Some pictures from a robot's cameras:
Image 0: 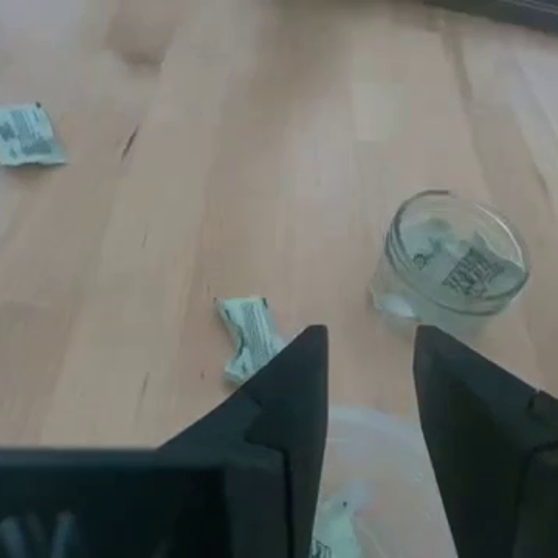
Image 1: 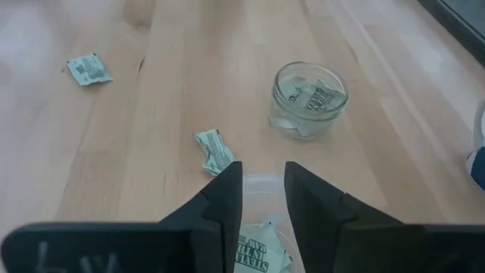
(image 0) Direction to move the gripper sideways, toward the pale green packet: left.
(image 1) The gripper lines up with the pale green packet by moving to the left.
